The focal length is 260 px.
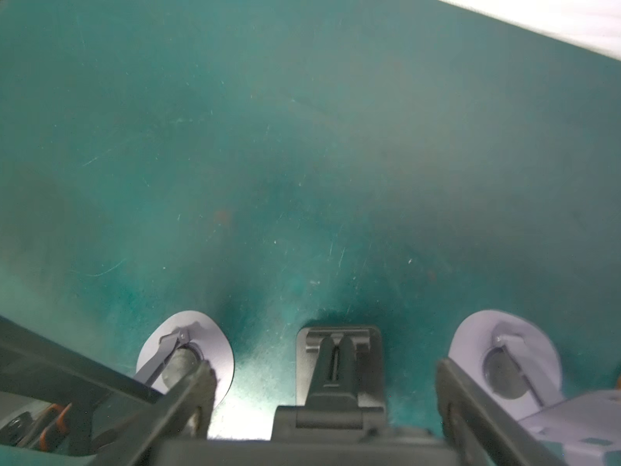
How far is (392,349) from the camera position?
0.706 feet

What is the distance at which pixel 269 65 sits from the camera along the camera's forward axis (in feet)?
0.924

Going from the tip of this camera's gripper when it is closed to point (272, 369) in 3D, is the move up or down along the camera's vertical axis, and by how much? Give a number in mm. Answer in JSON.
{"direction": "down", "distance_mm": 59}

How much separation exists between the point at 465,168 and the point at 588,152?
107mm

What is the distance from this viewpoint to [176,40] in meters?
0.304

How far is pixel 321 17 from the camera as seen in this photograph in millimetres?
284

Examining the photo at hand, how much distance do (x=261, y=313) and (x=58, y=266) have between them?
0.209 meters

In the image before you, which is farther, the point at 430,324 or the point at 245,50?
the point at 245,50

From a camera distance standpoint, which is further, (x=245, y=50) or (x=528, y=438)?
(x=245, y=50)

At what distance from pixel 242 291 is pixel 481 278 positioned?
0.677ft

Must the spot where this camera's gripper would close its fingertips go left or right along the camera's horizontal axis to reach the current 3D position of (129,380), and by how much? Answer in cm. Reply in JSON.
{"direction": "left", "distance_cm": 9.7}

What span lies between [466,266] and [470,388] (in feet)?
0.526

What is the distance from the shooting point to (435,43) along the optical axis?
259mm

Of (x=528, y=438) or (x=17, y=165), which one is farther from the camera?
(x=17, y=165)

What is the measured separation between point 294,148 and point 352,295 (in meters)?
0.142

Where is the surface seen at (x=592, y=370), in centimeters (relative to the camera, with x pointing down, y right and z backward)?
(9.9, 21.6, -19.3)

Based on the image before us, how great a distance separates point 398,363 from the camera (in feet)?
0.698

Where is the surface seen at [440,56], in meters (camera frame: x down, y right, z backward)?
(-0.168, 0.132, -0.256)

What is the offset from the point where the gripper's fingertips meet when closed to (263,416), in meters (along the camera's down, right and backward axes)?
(0.092, -0.042, -0.124)

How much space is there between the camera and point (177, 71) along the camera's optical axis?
296 mm

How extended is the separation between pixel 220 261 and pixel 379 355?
0.521 ft

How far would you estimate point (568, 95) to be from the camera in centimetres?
23.1

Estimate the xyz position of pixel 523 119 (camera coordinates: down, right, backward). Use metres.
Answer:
(-0.099, 0.200, -0.233)

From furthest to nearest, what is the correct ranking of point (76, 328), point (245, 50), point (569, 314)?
point (245, 50)
point (76, 328)
point (569, 314)

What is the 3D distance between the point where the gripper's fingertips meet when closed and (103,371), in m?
0.107

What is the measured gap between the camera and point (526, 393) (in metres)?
0.195

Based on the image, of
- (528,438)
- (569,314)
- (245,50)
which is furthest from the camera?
(245,50)
